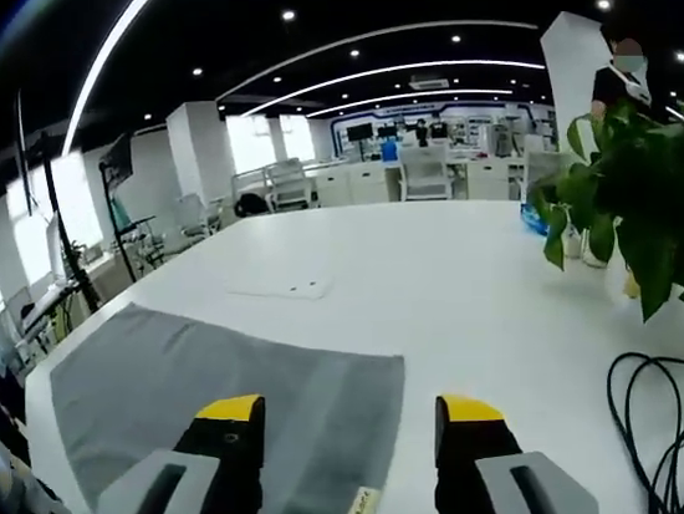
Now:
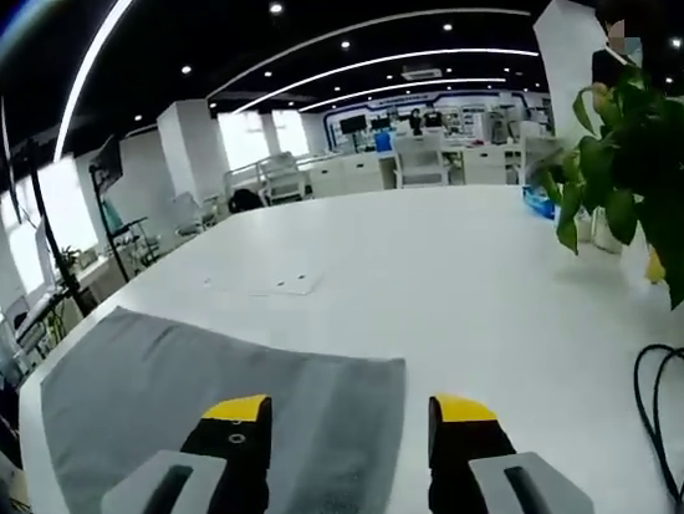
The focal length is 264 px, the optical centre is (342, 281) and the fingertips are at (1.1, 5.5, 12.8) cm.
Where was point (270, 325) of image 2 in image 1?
[284, 325]
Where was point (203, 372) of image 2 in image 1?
[223, 365]
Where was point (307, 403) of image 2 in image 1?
[318, 393]
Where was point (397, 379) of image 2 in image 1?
[397, 373]
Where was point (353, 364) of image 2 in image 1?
[358, 359]
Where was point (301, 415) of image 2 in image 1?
[313, 402]
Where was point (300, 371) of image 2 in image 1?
[312, 366]
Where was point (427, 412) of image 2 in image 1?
[433, 411]
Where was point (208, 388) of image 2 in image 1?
[227, 380]
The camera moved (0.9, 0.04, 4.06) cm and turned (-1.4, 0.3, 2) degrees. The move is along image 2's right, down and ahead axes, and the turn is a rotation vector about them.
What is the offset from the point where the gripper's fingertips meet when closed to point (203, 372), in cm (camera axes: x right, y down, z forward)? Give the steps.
In image 1: (223, 365)
Lens distortion: too large to triangulate
Estimated depth ≈ 25.6 cm
Right of the camera ≈ -15.8 cm
Down from the camera ≈ 10.4 cm
Offset = (right, down, depth) - fingertips = (-15.8, 10.4, 25.6) - (1.1, 5.5, 12.8) = (-16.9, 4.9, 12.8) cm
Would closing now pinch that exact spot? no
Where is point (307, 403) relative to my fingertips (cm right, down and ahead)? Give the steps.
In image 1: (318, 393)
Lens distortion: too large to triangulate
Estimated depth ≈ 20.3 cm
Right of the camera ≈ -2.9 cm
Down from the camera ≈ 10.3 cm
Offset = (right, down, depth) - fingertips = (-2.9, 10.3, 20.3) - (1.1, 5.5, 12.8) = (-4.0, 4.8, 7.5) cm
Would closing now pinch that exact spot? no
